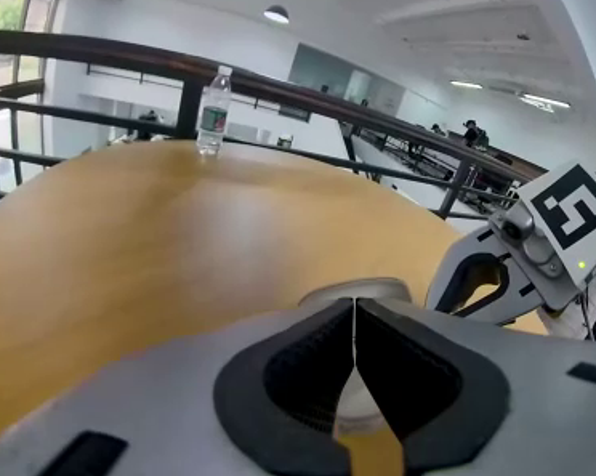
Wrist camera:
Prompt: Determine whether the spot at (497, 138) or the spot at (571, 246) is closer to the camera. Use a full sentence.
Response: In this photo, of the spot at (497, 138) and the spot at (571, 246), the one closer to the camera is the spot at (571, 246).

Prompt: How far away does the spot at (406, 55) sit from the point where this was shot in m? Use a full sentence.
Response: The range from the camera to the spot at (406, 55) is 4.63 m.

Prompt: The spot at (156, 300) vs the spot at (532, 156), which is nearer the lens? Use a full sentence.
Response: Of the spot at (156, 300) and the spot at (532, 156), the shallower in depth is the spot at (156, 300).

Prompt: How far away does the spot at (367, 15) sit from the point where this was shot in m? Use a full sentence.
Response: Looking through the camera, the spot at (367, 15) is about 4.12 m away.

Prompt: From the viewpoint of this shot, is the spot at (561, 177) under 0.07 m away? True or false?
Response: False.

